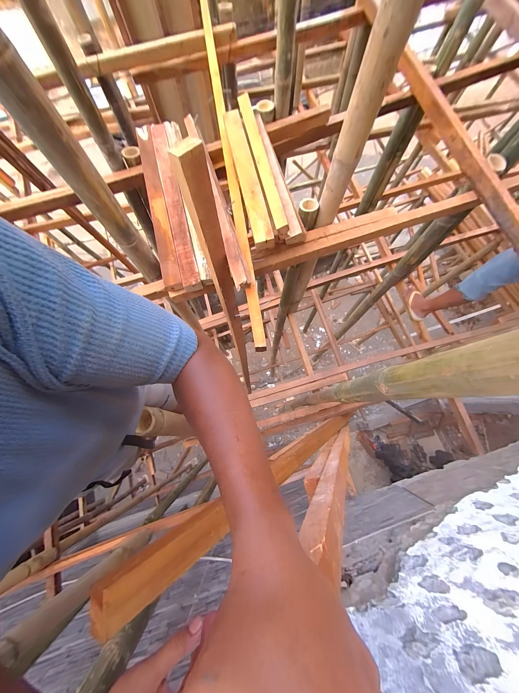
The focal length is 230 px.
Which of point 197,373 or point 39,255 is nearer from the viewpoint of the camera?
point 39,255

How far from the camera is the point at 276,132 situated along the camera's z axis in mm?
1005

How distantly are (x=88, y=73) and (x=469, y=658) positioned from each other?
2.196m

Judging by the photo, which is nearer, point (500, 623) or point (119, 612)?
point (500, 623)

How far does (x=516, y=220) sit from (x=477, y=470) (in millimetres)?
1245

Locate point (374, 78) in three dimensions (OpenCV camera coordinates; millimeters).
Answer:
(237, -551, 479)

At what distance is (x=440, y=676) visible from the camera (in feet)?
0.778

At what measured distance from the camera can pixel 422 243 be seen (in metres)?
1.278

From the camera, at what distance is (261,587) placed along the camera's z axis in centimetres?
13.9

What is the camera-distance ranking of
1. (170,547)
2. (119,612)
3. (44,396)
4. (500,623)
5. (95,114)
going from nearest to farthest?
1. (44,396)
2. (500,623)
3. (119,612)
4. (170,547)
5. (95,114)

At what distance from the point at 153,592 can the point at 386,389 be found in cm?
52.8

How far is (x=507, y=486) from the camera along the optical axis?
19.22 inches

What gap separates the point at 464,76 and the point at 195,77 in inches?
54.39

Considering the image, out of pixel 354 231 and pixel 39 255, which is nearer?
pixel 39 255

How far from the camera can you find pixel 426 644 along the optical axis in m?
0.267

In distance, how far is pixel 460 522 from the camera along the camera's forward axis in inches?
17.16

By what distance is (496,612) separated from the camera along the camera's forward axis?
0.910 ft

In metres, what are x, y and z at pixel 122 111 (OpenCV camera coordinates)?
(-0.809, -1.388, 1.375)

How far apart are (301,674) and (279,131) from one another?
55.52 inches

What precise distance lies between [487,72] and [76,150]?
70.41 inches

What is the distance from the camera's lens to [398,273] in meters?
1.563

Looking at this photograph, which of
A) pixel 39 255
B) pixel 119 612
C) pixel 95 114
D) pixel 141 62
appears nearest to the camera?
pixel 39 255

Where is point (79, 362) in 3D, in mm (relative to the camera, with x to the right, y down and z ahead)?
(-150, 13, 195)
